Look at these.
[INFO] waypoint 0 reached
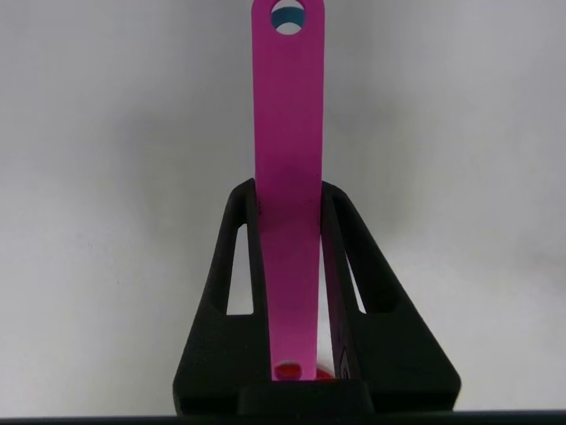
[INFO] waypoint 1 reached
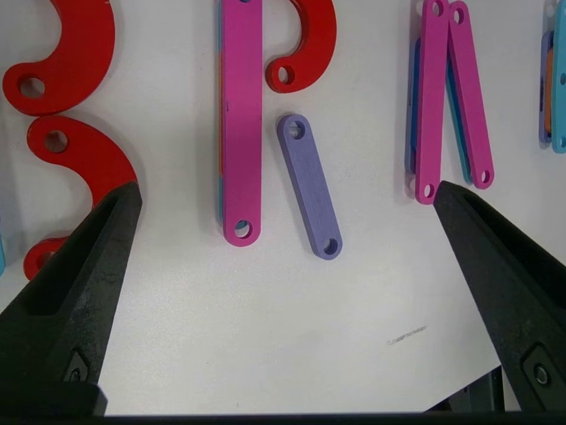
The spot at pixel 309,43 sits 20 cm from the camera.
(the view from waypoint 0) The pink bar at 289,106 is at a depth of 11 cm.
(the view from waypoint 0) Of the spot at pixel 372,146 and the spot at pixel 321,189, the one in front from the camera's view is the spot at pixel 321,189.
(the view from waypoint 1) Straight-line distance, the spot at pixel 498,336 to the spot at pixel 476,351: 27 cm.
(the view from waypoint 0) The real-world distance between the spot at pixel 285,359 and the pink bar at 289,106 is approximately 9 cm.
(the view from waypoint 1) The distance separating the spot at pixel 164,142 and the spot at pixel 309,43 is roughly 9 cm.
